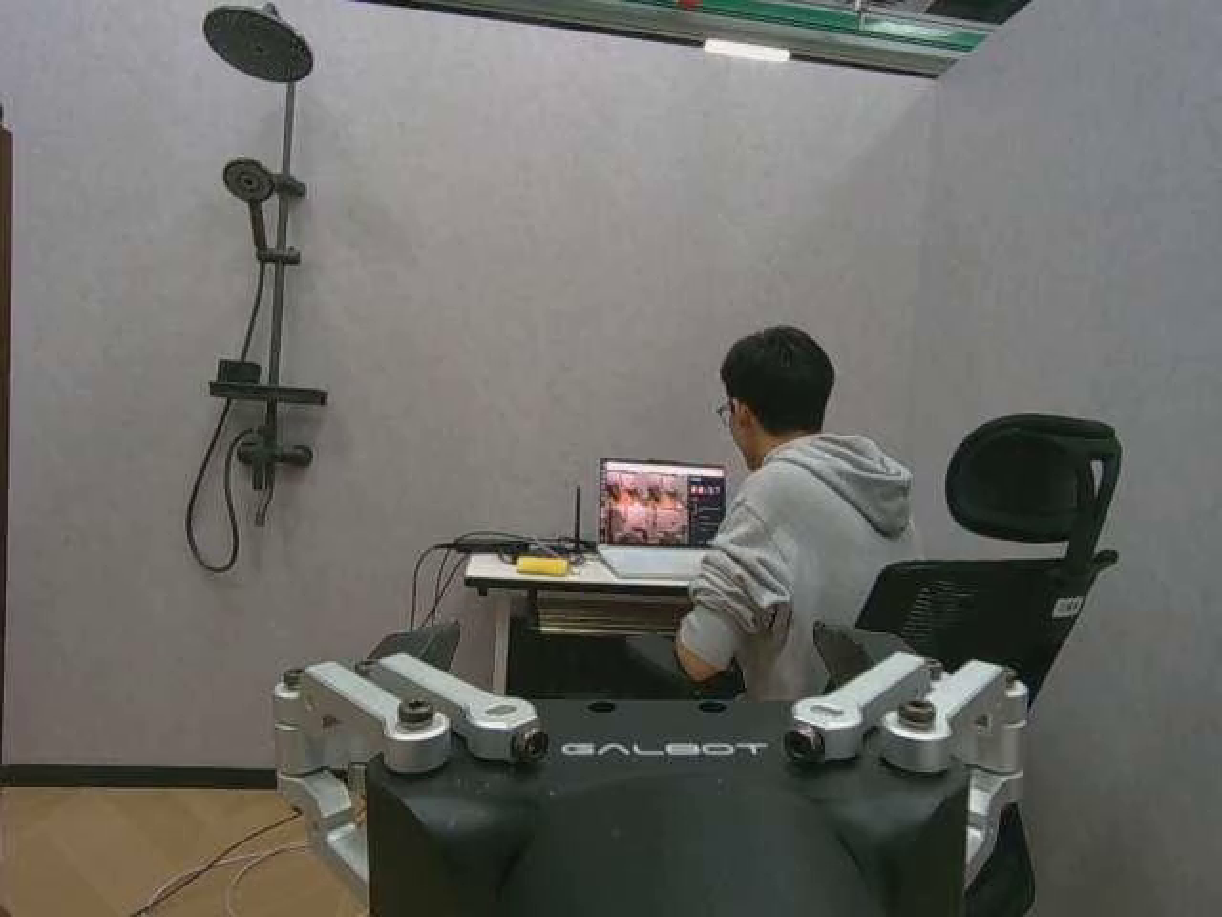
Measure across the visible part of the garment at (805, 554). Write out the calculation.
Actual size ≈ 42.3 cm
Edge pixels: (728, 663), (879, 450)
Size in pixels = √((879 - 728)² + (663 - 450)²) = 261 px
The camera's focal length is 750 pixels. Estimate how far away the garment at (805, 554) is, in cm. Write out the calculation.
Distance from the camera = focal length × actual size / size in pixels = 750 × 42.3 / 261 = 121.6 cm
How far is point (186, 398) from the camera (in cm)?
199.7
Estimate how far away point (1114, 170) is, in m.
1.504
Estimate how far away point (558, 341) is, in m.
2.104
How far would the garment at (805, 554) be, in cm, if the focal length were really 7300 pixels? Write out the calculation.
Distance from the camera = focal length × actual size / size in pixels = 7300 × 42.3 / 261 = 1183.1 cm
